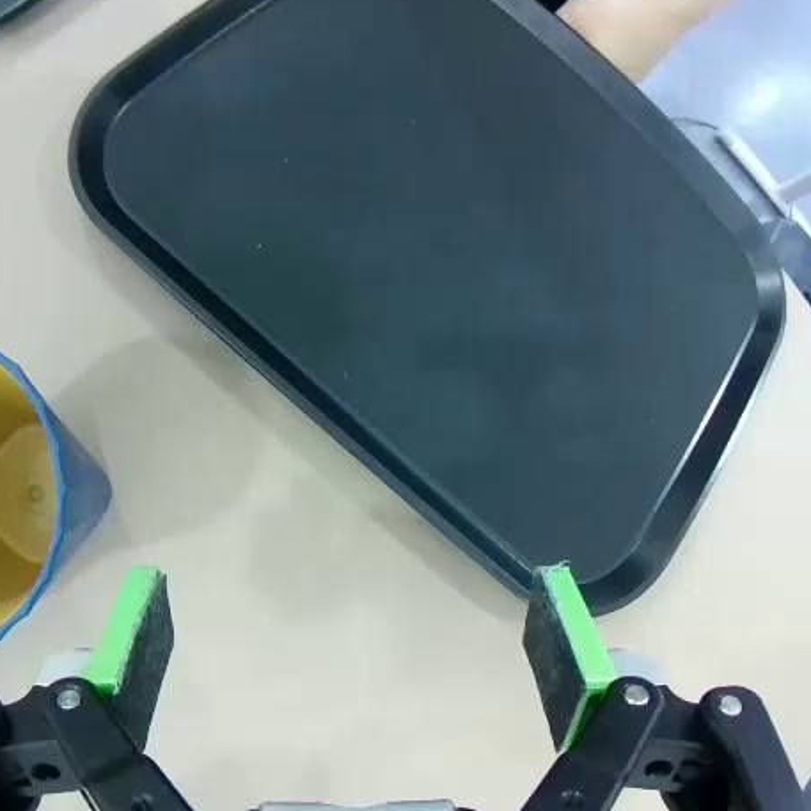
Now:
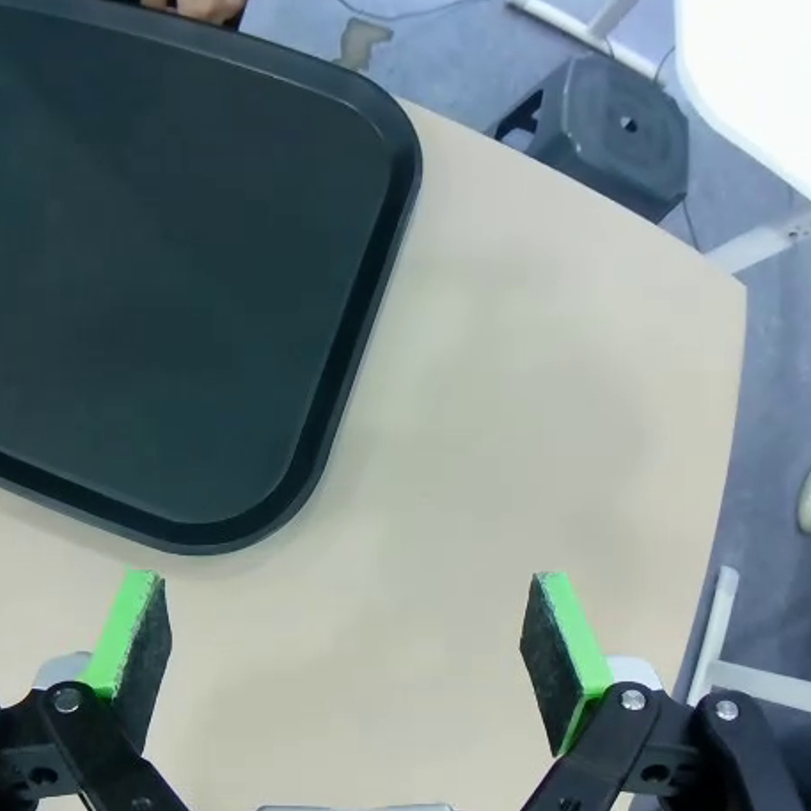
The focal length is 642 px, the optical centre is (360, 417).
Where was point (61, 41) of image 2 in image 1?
[516, 47]
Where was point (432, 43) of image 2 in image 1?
hidden
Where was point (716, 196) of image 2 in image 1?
out of view
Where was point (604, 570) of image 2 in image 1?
[785, 706]
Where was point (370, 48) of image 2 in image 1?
hidden
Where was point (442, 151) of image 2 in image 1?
[787, 311]
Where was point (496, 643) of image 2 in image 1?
hidden
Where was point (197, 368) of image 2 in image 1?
[588, 430]
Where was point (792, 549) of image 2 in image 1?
hidden
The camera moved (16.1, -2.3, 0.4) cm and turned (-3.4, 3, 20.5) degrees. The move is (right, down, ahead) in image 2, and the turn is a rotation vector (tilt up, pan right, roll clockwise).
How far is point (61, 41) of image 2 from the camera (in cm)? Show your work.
Match in image 1: (516, 47)
Lens distortion: too large to triangulate
Estimated depth ≈ 29.2 cm
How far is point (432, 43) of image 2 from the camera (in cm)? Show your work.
Match in image 1: hidden, so can't triangulate
Estimated depth ≈ 132.0 cm
